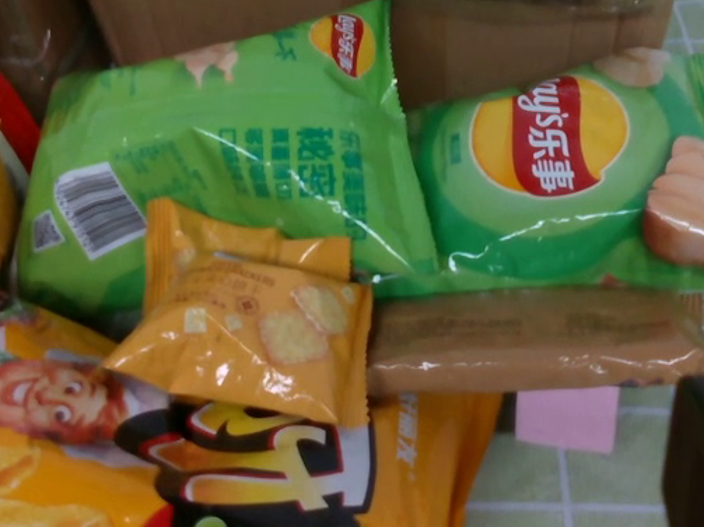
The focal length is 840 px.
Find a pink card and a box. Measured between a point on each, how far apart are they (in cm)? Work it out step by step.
Pink card: at (557, 418), depth ≈ 31.2 cm
Box: at (41, 23), depth ≈ 41.2 cm
Gap in the image plane ≈ 28.7 cm
Depth gap = 41.2 - 31.2 = 10.0 cm
Total distance = sqrt(gap in the image plane^2 + depth gap^2) = sqrt(28.7^2 + 10.0^2) = 30.4 cm
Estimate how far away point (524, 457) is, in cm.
33.0
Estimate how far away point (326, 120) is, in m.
0.336
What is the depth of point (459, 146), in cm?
35.4
